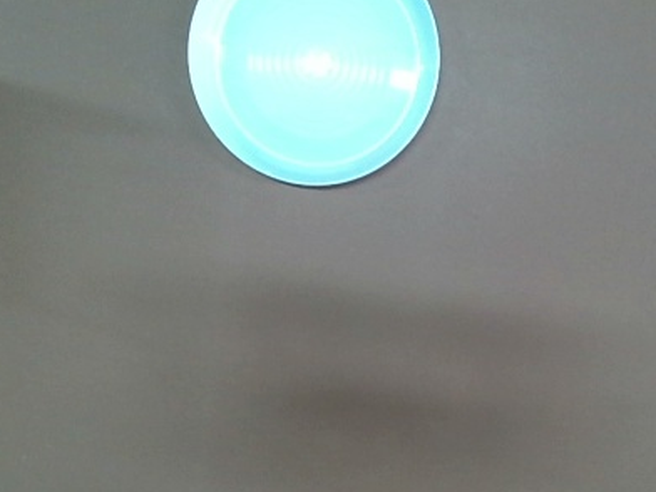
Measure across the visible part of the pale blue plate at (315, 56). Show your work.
Physical size ≈ 18.8 cm
Opposite edges: (188, 55), (440, 55)
Apparent size = 440 - 188 = 252 px
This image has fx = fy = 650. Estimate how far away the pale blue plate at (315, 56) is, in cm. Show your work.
Distance from the camera = focal length × physical size / apparent size = 650 × 18.8 / 252 = 48.5 cm
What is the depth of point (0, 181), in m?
0.507
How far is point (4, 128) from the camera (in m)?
0.499
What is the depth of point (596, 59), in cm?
49.0
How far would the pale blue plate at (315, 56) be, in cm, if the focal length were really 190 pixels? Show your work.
Distance from the camera = focal length × physical size / apparent size = 190 × 18.8 / 252 = 14.2 cm
